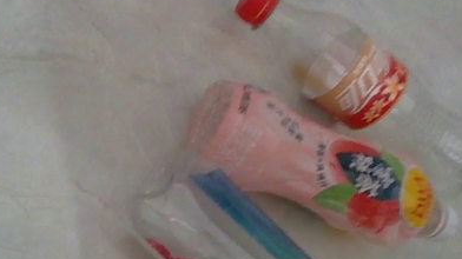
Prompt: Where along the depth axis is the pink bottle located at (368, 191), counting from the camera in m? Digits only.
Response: 0.286

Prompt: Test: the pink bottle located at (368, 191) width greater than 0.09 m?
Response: no

